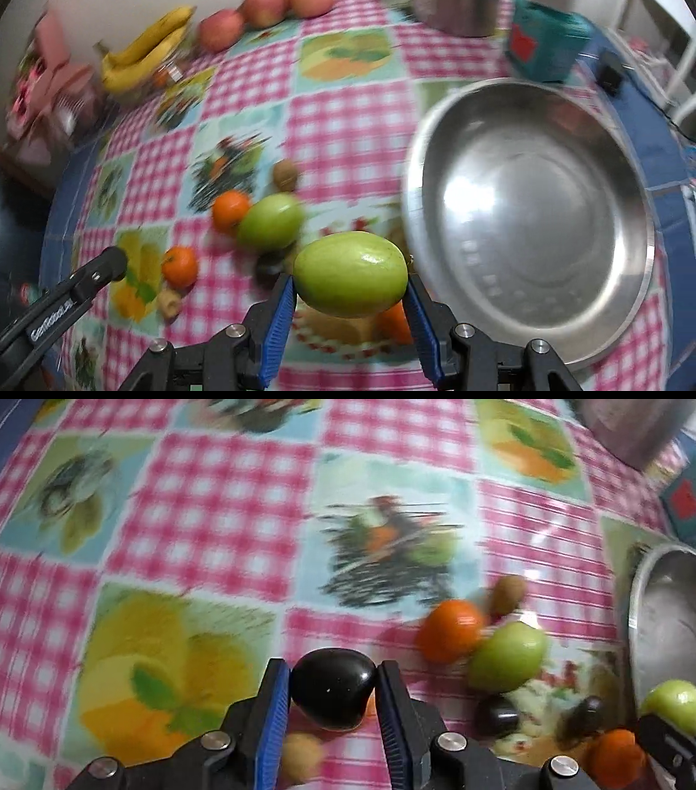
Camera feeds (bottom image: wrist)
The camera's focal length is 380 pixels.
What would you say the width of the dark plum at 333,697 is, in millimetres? 27mm
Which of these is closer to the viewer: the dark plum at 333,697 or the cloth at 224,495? The dark plum
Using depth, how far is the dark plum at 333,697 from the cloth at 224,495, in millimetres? 175mm
